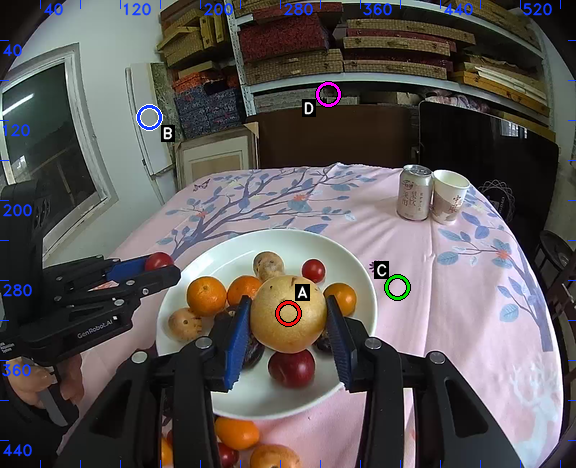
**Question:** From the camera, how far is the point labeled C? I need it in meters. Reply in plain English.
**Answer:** About 0.258 meters.

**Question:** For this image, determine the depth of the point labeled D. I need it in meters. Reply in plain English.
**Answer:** About 1.004 meters from the camera.

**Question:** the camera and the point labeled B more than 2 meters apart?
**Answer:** No.

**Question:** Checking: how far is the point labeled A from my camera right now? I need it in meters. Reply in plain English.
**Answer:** The point labeled A sits about 0.100 meters away.

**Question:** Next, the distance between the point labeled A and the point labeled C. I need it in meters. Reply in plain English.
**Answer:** The distance is about 0.211 meters.

